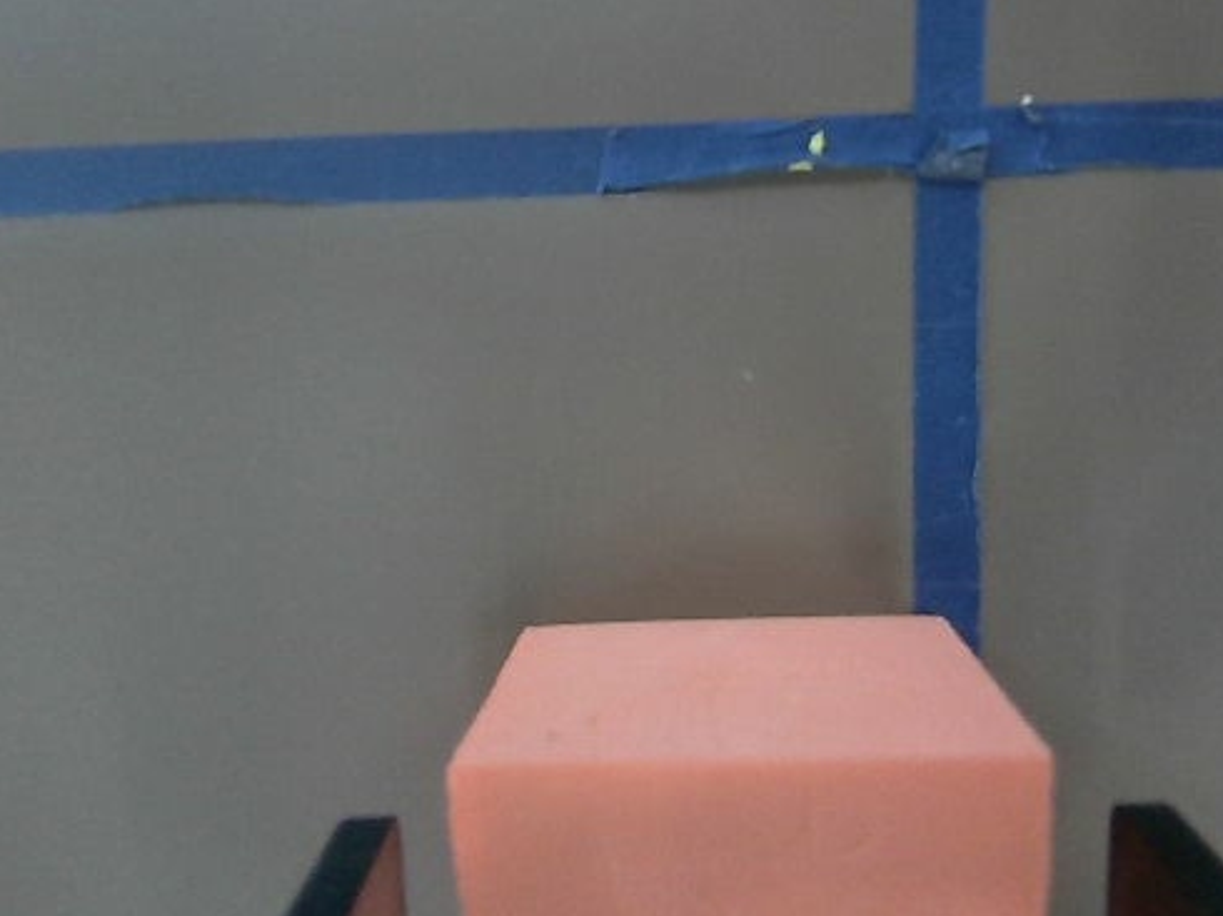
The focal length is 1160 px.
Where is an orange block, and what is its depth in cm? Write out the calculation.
Position in the image: (782, 814)
Edges: (450, 816), (1049, 816)
Apparent size = 1049 - 450 = 599 px
Real size ≈ 6.0 cm
Depth = focal length × real size / apparent size = 1160 × 6.0 / 599 = 11.6 cm
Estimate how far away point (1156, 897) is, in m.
0.131
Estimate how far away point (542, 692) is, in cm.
14.0
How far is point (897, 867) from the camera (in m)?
0.113
